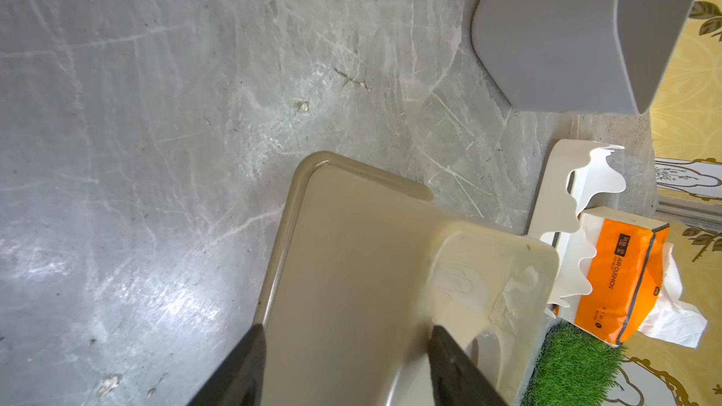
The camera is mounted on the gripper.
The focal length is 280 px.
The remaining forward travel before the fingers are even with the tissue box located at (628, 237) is 22.1 cm.
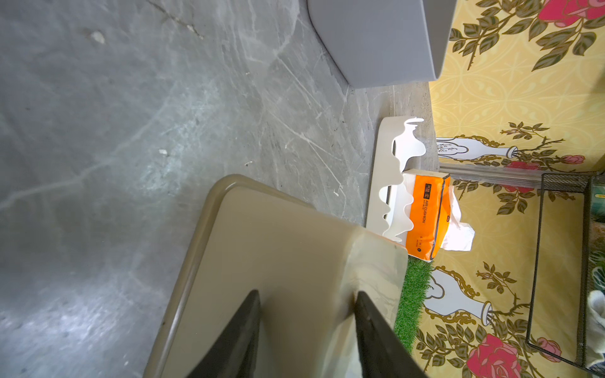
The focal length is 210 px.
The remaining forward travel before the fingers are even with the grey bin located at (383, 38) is 13.4 cm.
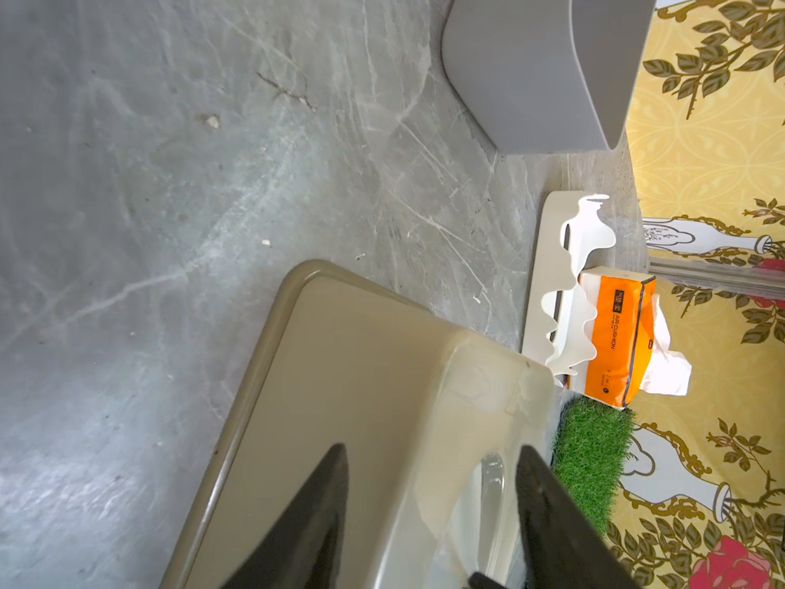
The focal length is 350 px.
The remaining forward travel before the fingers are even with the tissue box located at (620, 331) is 29.2 cm.
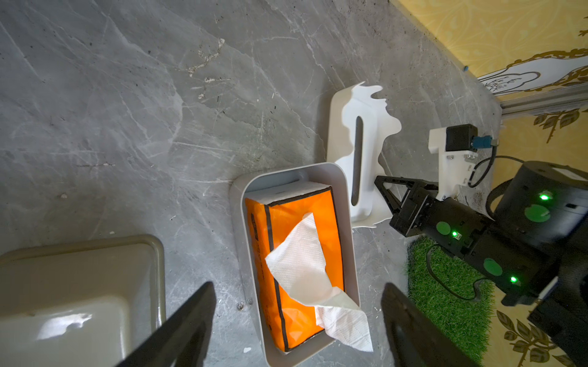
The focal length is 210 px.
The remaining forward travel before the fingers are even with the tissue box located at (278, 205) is 10.7 cm.
